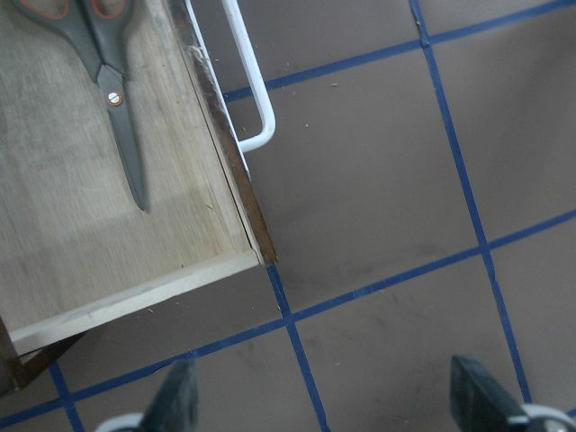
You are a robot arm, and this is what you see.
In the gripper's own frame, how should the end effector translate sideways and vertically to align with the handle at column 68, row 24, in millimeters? To center the handle at column 68, row 24 on the tool axis, the gripper moves 165 mm to the left and 176 mm up.
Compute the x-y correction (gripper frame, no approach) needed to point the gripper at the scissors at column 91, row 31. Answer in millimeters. The gripper should go 152 mm to the left and 174 mm up.
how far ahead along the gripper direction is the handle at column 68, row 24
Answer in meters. Roughly 0.142 m.
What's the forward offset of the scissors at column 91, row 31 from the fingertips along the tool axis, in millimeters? Still 148 mm.
